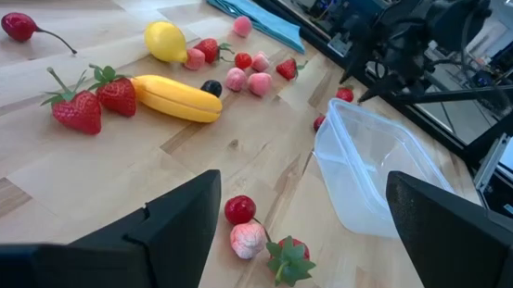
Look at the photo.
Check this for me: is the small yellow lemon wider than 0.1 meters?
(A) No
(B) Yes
A
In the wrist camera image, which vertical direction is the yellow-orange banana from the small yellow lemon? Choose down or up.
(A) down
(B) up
A
